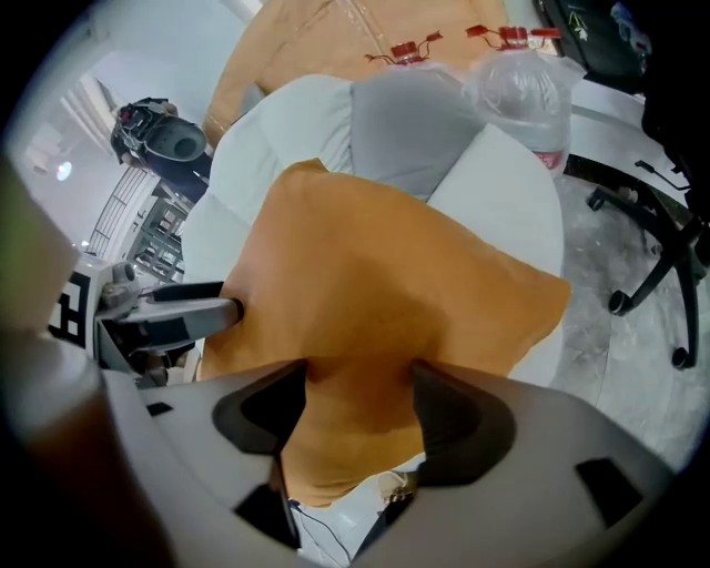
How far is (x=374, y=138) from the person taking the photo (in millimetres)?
253

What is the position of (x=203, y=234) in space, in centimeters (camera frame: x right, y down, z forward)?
(-42.4, -12.2, 35.8)

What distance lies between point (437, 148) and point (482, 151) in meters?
0.07

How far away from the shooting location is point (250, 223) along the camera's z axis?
396 mm

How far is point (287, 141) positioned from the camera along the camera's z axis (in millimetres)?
296

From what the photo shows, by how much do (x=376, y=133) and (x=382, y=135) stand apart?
1.2cm

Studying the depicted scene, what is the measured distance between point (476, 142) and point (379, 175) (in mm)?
182

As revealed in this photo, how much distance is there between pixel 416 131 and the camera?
0.691ft

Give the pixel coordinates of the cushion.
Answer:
[378, 298]

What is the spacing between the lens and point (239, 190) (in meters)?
0.35

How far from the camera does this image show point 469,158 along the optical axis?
0.19 metres

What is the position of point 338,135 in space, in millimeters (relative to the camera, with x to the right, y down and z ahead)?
(-37, -294, 281)

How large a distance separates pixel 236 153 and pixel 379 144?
1.142 feet

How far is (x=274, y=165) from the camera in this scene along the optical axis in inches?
12.89

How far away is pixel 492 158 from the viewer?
0.519 ft
